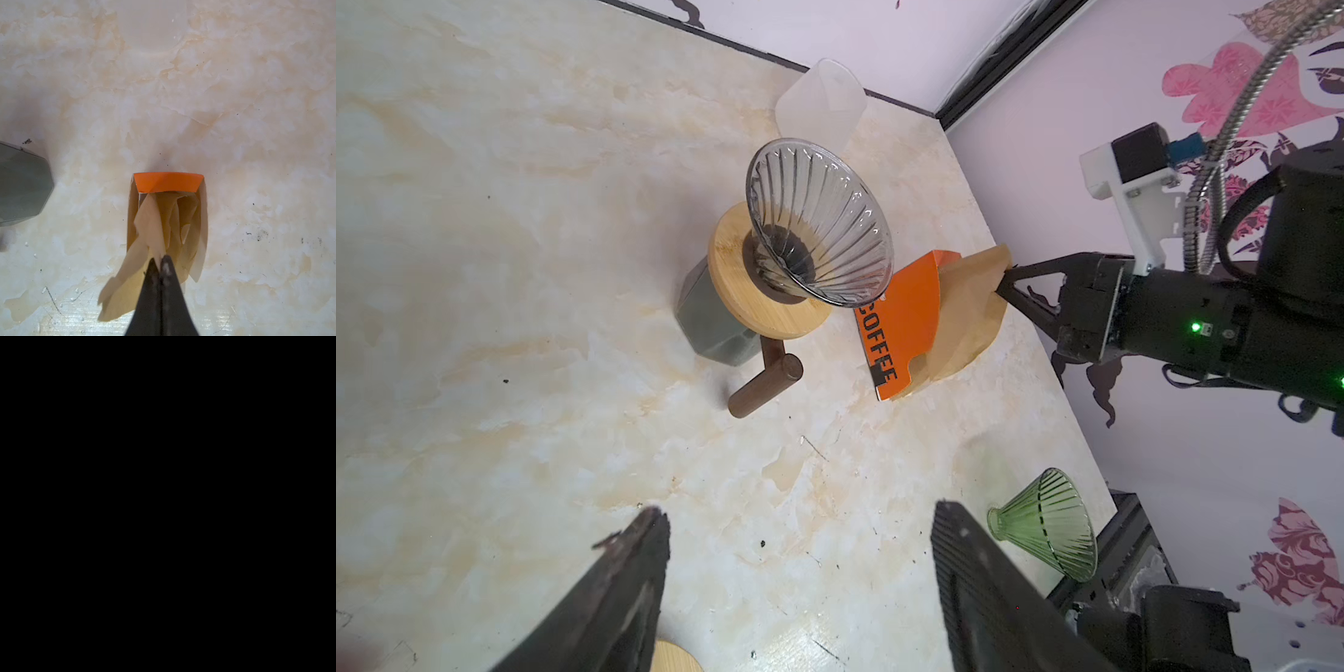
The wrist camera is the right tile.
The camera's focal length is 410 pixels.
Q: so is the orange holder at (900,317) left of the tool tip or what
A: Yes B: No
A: B: No
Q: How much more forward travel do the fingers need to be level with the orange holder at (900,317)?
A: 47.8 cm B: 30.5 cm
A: B: 30.5 cm
